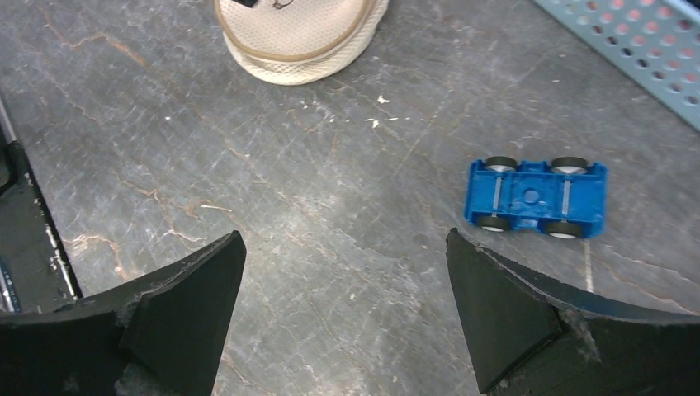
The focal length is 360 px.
Work out how far the basket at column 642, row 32 is from the camera's viewpoint. Measure in inches.
=> 10.6 inches
Work out how far the car is from the camera's viewpoint. Measure in inches.
=> 10.6 inches
I need to line up with the basket. How far sideways? Measure in inches.
=> right by 8.9 inches
how much to nudge the hand left or right for the car
Measure in inches.
=> right by 5.9 inches
